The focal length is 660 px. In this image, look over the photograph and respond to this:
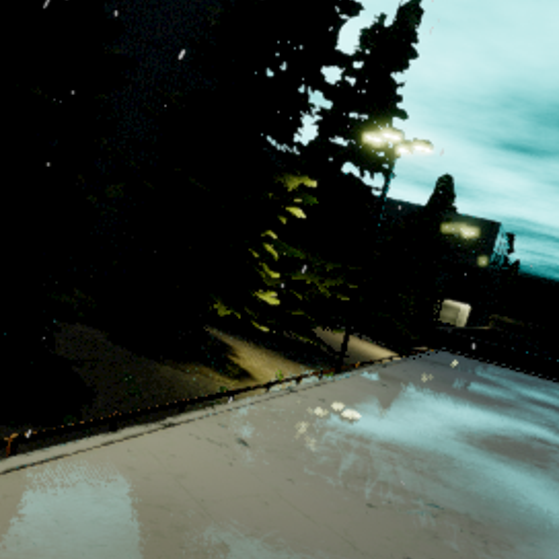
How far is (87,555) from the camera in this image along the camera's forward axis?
1.32 meters

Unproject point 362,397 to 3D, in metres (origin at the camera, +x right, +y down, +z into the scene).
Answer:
(0.52, 0.76, 4.00)

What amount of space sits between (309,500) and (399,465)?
0.78 metres

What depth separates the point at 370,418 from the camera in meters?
3.43

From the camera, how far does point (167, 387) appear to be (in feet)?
60.6

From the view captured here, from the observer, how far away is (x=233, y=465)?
2122 mm

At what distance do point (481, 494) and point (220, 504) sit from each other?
3.97 ft

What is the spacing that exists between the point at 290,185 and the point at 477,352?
13440mm

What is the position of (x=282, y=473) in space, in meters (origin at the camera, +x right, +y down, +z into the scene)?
(0.01, 0.67, 2.15)

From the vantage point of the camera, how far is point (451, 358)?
28.2 feet

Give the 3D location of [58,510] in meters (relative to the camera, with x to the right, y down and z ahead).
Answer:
(-0.52, 0.55, 1.51)

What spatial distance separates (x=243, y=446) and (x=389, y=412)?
1.59 meters

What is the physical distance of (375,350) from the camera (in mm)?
45554

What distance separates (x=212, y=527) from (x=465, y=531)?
881 mm

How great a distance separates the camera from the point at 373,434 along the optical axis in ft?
10.0

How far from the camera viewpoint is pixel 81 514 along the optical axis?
1.51 m

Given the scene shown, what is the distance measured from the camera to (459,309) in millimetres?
69846
